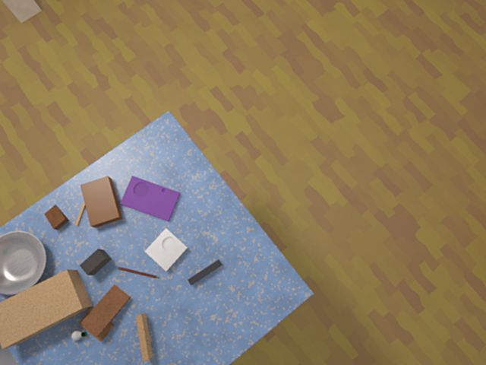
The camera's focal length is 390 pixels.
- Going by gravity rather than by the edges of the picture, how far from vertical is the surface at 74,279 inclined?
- 1°
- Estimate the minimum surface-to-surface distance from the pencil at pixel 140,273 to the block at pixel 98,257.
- 0.031 m
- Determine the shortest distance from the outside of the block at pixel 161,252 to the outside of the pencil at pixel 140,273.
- 0.027 m
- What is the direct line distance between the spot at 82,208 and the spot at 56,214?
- 0.073 m
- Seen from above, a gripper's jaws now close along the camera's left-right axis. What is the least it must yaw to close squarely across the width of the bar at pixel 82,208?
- 11°
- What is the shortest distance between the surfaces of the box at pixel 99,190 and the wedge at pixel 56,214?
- 0.066 m
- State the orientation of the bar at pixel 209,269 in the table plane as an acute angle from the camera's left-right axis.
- 33°
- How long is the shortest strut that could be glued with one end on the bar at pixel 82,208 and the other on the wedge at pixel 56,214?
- 0.023 m
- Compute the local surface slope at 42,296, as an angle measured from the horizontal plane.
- 0°
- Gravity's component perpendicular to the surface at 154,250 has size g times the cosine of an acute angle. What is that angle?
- 0°
